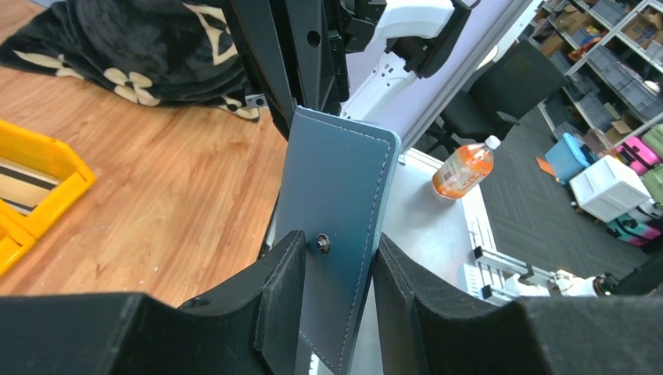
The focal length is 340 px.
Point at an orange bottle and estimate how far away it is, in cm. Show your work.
Position in the image: (466, 168)
Opposite edges: (439, 194), (496, 138)
Apparent size = √((496 - 439)² + (194 - 138)²) = 80 px
True size ≈ 20.6 cm
Distance from the camera = focal length × true size / apparent size = 340 × 20.6 / 80 = 87.6 cm
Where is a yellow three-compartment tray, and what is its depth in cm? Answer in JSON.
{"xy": [47, 177], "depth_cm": 50.4}
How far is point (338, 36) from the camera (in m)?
0.226
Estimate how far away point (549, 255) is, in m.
2.626
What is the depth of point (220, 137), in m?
0.720
